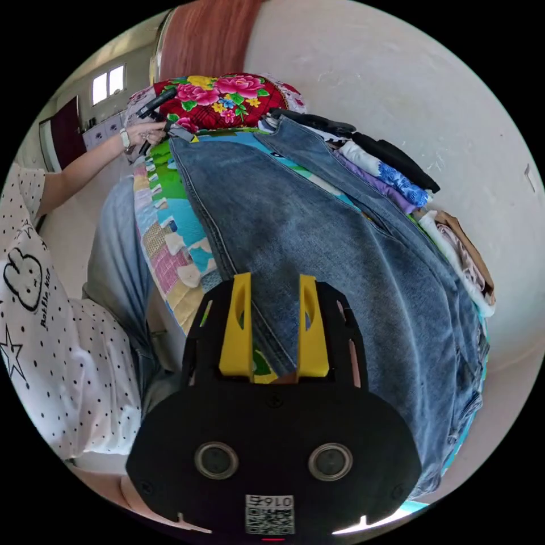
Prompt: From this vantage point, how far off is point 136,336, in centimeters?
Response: 31.1 centimeters.

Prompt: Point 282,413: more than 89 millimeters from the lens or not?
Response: Nope.

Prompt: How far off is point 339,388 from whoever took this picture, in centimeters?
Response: 4.7 centimeters.

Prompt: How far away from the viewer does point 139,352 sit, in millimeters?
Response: 279 millimeters.

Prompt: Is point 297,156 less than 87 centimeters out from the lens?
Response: Yep.

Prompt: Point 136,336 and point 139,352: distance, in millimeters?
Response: 55 millimeters.

